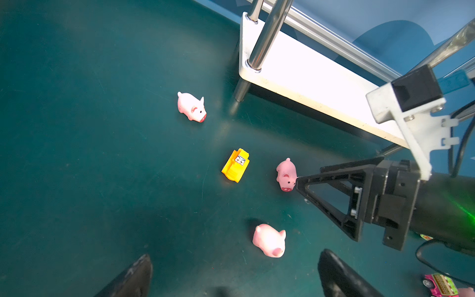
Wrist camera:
For the fingers to line up with the posts at (267,33), the hand should shift 5 cm right.
Seen from the camera, the posts at (267,33) lies at a depth of 23 cm.
